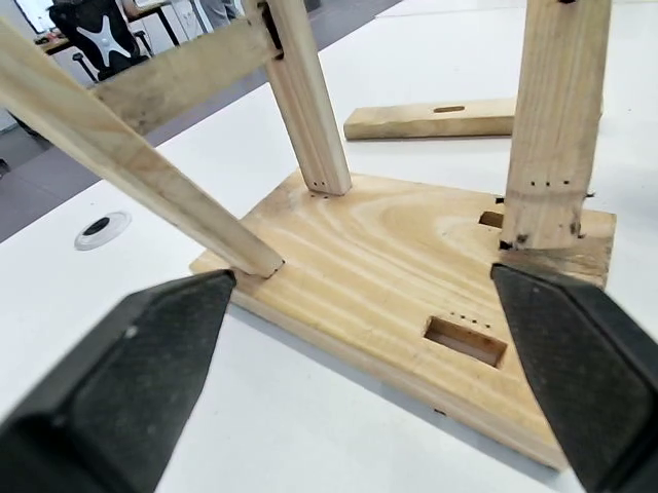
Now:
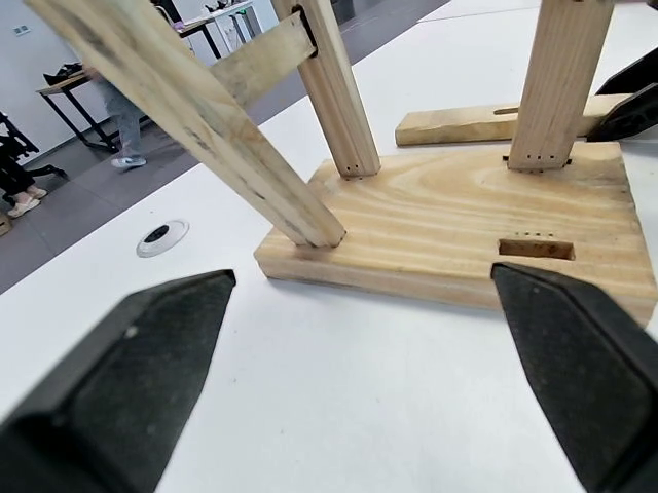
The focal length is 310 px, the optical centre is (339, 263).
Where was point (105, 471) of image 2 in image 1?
on the gripper
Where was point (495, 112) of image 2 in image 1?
[434, 110]
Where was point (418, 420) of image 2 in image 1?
[346, 398]
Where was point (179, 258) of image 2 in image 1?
[120, 251]
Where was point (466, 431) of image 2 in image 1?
[387, 405]
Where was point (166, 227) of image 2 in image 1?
[106, 219]
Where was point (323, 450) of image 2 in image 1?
[256, 431]
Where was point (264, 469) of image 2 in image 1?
[199, 454]
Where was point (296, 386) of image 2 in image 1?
[234, 374]
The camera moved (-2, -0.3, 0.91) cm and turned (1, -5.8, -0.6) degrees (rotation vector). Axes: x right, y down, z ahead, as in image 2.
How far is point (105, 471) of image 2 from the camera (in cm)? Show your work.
Same point in image 1: it moves with the camera, so can't triangulate
Estimated depth ≈ 5.0 cm
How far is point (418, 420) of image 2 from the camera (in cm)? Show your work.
Same point in image 1: (346, 398)
Lens distortion: small
Without the rotation = (346, 398) rotated by (-1, 5.8, 0.6) degrees = (376, 406)
Disparity in x = 376 − 418 = -42 px
Pixels from centre = 376 − 339 = 37 px
Depth = (focal length × move right − pixels from centre × move ahead) ÷ disparity = (310 × (-2) − 37 × 0.91) ÷ (-42) = (-620 − 33.67) ÷ (-42) = -653.67 ÷ (-42) = 15.6 cm
